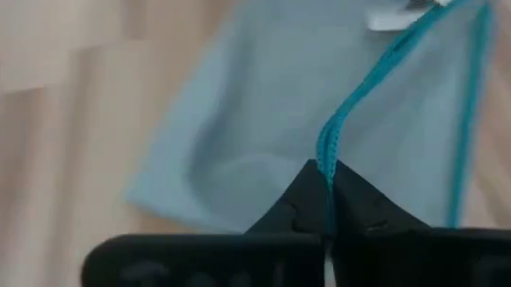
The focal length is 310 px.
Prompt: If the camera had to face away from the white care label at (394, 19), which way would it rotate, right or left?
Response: Left.

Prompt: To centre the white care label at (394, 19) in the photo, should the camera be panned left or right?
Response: Right.

